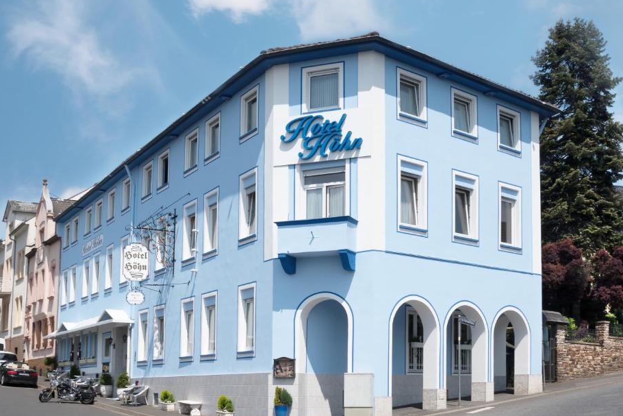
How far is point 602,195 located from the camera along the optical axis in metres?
44.8

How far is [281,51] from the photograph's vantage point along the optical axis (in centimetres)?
2483

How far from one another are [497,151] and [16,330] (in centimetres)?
4495

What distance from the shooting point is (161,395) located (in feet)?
99.0

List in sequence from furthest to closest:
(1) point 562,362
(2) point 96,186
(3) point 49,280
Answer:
(3) point 49,280
(2) point 96,186
(1) point 562,362

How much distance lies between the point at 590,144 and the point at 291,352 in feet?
86.9

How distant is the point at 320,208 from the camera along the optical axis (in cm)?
2450

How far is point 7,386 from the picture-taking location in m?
40.3

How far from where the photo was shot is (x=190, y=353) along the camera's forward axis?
3015 centimetres

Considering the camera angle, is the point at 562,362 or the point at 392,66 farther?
the point at 562,362

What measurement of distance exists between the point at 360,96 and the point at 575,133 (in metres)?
24.2

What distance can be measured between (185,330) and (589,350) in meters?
15.6

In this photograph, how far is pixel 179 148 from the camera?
33.1 metres

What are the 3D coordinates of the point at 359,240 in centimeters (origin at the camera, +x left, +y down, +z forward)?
(-134, 91, 2362)

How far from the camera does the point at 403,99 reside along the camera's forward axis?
82.7 feet

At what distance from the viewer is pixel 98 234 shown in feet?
142

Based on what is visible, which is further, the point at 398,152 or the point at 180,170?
the point at 180,170

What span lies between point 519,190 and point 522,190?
0.72 feet

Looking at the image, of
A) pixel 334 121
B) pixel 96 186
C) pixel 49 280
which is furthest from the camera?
pixel 49 280

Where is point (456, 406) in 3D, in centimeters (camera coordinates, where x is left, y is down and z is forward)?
(-415, 566, 2431)

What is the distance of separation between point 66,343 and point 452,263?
1153 inches

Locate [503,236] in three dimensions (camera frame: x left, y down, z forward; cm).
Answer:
(-622, 93, 2768)

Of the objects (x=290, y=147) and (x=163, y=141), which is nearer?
(x=290, y=147)
